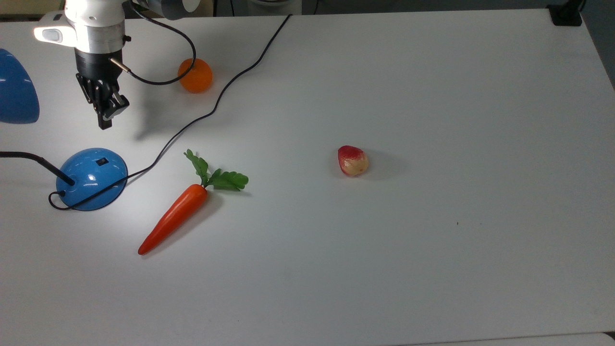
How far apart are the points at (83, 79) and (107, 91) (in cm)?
8.4
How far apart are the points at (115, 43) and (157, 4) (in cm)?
9.7
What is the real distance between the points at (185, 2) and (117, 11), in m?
0.106
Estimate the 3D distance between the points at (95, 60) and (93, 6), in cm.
9.6
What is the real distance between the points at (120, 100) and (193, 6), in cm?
21.3
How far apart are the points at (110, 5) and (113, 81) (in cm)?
14.1
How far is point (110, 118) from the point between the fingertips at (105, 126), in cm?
2.9
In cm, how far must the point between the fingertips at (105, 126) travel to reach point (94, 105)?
5.2
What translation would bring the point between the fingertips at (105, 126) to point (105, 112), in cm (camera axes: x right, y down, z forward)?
2.6, -2.0, -5.3
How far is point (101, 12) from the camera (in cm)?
65.7
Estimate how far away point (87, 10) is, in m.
0.648
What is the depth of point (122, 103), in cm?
77.0
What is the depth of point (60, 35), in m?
0.676
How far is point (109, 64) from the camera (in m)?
0.727
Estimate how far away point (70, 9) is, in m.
0.654
